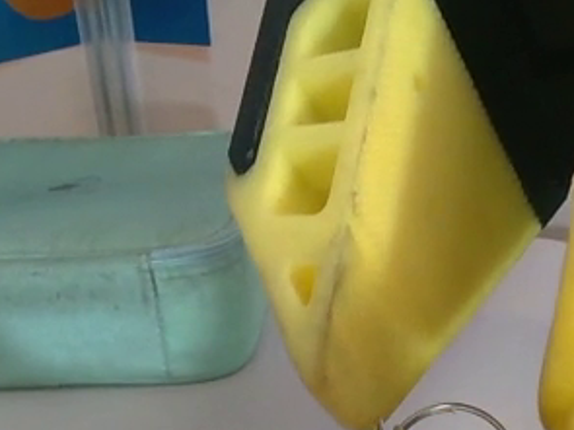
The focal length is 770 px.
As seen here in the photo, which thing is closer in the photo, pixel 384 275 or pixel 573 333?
pixel 573 333

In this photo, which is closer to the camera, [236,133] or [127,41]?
[236,133]

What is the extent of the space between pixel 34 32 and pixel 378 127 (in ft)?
2.564

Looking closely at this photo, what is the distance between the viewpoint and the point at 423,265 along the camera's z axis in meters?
0.104

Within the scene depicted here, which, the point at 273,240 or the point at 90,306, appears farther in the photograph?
the point at 90,306

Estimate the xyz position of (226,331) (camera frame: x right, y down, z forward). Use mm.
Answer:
(-35, 70, 461)

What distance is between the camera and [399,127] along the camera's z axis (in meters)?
0.101

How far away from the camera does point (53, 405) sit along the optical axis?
452 millimetres

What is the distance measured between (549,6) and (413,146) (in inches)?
1.66

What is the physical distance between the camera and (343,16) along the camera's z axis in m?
0.110

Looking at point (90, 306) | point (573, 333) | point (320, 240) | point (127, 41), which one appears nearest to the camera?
point (573, 333)

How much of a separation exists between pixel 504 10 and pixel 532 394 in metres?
0.351

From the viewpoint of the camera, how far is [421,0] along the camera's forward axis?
10.7 cm

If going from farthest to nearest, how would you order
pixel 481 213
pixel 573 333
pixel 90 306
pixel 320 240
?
pixel 90 306 → pixel 481 213 → pixel 320 240 → pixel 573 333

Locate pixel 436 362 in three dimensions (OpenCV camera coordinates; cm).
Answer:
(9.3, 9.2, 46.5)

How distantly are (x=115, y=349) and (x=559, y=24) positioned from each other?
1.230 ft

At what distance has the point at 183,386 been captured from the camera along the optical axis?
46.3cm

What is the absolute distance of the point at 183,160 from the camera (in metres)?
0.575

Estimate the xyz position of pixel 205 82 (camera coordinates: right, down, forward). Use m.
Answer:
(-0.085, -0.140, 0.853)

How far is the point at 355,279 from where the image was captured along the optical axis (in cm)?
9.2

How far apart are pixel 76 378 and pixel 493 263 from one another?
38.7 cm

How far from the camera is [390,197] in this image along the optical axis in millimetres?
98

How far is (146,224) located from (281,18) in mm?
361
